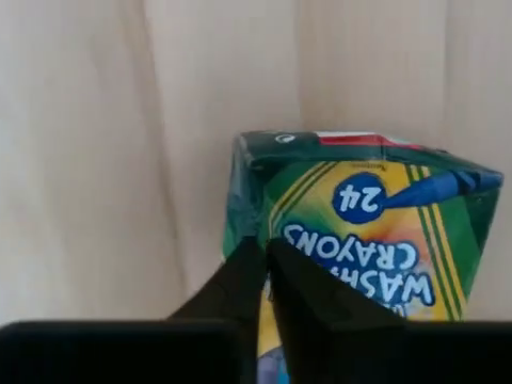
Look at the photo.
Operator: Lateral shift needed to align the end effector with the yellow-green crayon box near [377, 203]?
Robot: right by 2.9 cm
